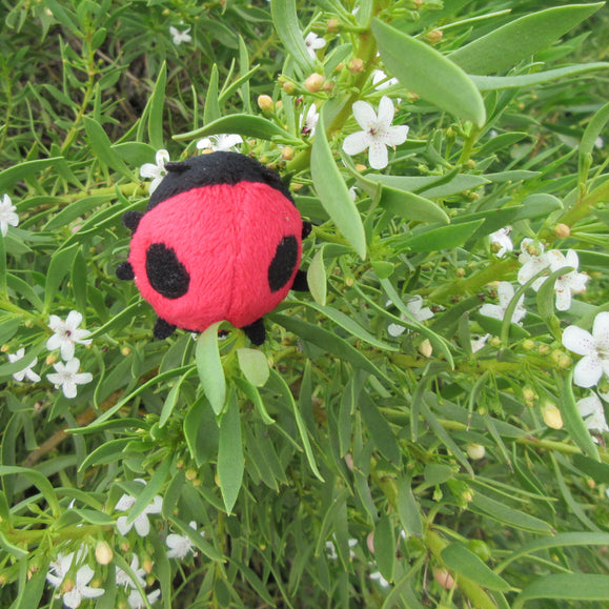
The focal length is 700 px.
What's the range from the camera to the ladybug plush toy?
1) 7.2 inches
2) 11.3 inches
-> 1
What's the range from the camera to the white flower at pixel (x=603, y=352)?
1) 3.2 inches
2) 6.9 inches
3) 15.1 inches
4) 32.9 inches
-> 2
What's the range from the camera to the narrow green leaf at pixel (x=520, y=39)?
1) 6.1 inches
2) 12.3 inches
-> 1
